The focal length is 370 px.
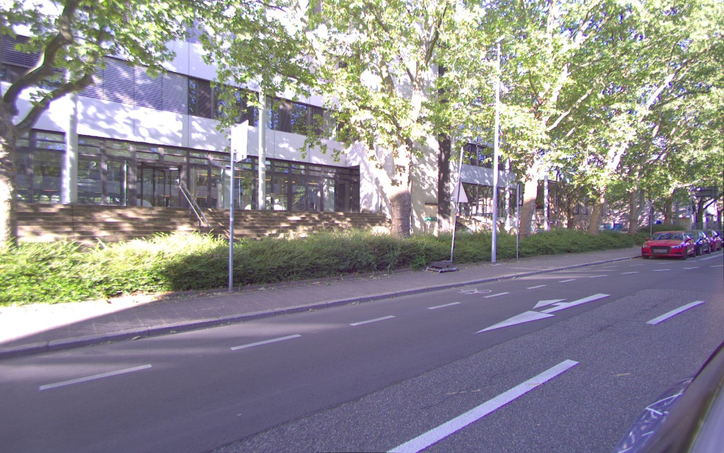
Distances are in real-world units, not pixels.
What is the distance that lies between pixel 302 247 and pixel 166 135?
13223mm

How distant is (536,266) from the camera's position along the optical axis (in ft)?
46.6

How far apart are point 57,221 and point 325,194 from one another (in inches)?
656

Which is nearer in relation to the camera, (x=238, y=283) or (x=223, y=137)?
(x=238, y=283)

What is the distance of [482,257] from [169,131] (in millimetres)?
16404

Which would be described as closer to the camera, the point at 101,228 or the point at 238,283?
the point at 238,283

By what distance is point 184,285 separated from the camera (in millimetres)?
7849

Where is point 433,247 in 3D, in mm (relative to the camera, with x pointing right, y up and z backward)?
(2621, -828, -12780)

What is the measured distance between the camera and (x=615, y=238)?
2374 centimetres

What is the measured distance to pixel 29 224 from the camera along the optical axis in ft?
39.0

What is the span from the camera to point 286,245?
34.0 ft

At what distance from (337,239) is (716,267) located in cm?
1435

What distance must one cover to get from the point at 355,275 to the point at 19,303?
705 centimetres

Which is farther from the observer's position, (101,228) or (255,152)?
(255,152)

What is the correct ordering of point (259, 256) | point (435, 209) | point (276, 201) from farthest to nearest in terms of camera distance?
point (276, 201) → point (435, 209) → point (259, 256)

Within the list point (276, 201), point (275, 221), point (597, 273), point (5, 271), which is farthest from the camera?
point (276, 201)

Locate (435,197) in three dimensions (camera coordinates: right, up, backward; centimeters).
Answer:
(527, 160, -2514)

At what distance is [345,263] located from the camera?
34.2 feet

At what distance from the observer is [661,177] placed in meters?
29.8

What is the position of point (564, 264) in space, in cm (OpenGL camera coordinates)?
(834, -162, -1508)

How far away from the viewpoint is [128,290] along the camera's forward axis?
23.9ft

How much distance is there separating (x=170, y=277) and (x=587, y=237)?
22.7m

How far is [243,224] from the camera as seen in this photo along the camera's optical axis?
15890 mm
